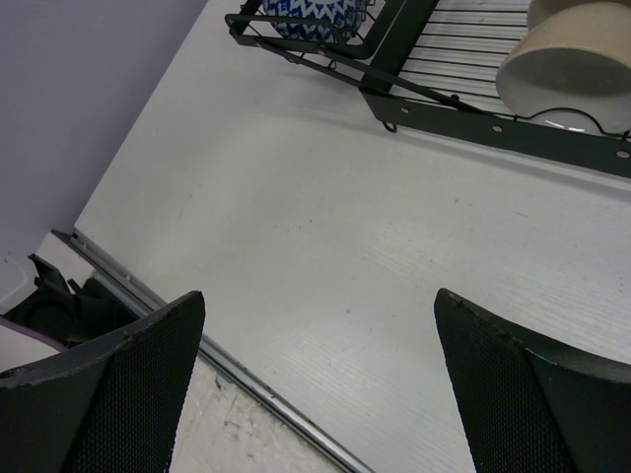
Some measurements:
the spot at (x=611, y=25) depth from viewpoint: 26.0 cm
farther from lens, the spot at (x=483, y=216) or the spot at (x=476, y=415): the spot at (x=483, y=216)
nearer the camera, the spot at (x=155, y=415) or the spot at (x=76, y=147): the spot at (x=155, y=415)
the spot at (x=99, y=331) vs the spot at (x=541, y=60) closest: the spot at (x=541, y=60)
